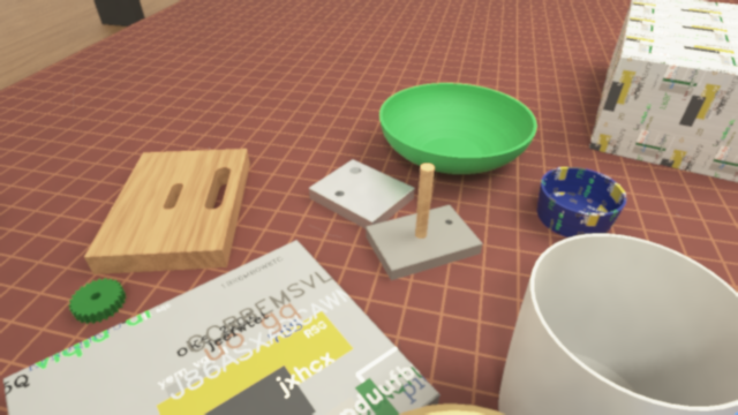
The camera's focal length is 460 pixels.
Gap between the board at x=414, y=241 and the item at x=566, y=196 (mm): 59 mm
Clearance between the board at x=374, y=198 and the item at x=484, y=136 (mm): 19 mm
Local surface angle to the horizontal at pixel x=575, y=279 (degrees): 89 deg
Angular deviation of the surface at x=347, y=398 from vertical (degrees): 90 deg
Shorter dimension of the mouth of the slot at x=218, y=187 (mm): 13 mm
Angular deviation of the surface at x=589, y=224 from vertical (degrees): 5 deg
